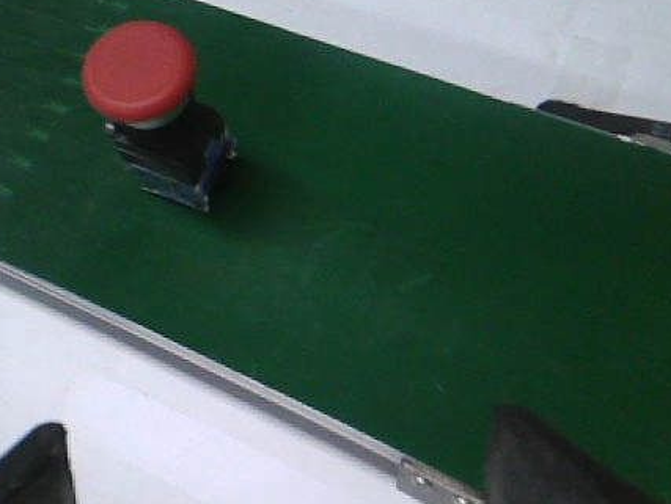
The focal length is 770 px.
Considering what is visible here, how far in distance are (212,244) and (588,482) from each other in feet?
0.759

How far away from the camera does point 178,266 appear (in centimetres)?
30.4

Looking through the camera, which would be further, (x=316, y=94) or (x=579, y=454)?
(x=316, y=94)

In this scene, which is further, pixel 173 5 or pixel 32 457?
pixel 173 5

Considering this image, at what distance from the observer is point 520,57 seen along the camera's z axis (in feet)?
1.369

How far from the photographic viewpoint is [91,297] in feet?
0.983

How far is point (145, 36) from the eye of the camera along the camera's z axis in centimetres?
24.3

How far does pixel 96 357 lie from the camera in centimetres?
36.4

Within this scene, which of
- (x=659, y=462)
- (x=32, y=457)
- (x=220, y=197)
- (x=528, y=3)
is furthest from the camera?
(x=528, y=3)

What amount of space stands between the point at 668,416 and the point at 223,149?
18.4 centimetres

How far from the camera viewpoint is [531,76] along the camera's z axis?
0.412 m

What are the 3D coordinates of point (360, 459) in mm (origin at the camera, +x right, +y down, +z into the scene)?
(11, 91, 342)

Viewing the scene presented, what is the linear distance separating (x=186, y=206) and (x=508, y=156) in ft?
0.430

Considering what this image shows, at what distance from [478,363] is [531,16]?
22.4 centimetres

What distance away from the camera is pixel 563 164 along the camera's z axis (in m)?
0.314

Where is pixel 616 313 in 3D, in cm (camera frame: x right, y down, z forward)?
(10.1, 2.2, 29.1)

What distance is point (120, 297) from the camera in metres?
0.299

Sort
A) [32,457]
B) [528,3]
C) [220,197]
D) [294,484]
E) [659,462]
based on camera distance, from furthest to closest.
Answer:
[528,3], [294,484], [220,197], [659,462], [32,457]

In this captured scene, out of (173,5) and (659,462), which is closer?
(659,462)

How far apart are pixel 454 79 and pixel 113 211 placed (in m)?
0.197

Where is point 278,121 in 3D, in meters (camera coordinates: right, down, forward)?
(-0.024, -0.055, 0.327)

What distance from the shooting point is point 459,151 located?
0.318m

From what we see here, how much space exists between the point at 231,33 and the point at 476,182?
5.02 inches
